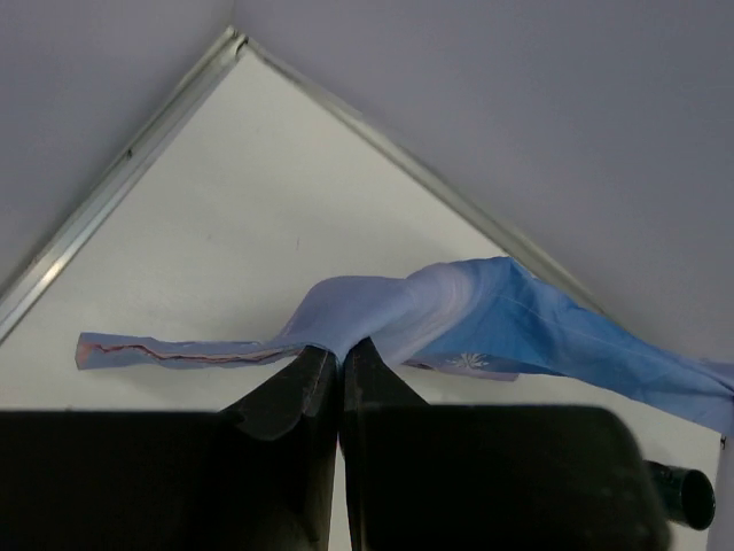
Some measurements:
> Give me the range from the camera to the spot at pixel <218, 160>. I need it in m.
Somewhere near 0.55 metres.
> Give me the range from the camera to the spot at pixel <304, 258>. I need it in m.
Somewhere near 0.57 metres.
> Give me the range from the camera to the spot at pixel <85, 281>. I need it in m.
Somewhere near 0.47 metres.
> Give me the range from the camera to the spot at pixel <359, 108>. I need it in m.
Somewhere near 0.65 metres.
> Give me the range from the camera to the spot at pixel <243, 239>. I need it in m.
Somewhere near 0.55 metres.
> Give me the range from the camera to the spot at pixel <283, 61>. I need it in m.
Somewhere near 0.62 metres.
